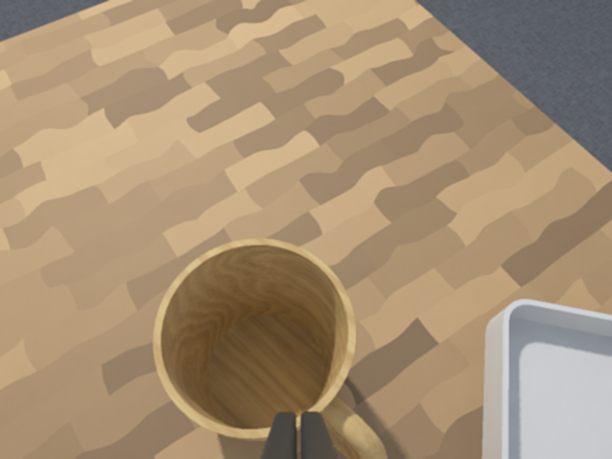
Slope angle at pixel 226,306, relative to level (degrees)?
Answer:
86
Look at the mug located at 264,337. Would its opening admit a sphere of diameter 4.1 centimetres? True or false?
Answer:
True.
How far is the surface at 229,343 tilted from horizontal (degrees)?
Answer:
0
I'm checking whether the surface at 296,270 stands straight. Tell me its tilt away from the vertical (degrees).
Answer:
2
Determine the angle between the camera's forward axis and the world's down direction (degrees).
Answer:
27
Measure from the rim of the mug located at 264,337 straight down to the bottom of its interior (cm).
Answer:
8.4
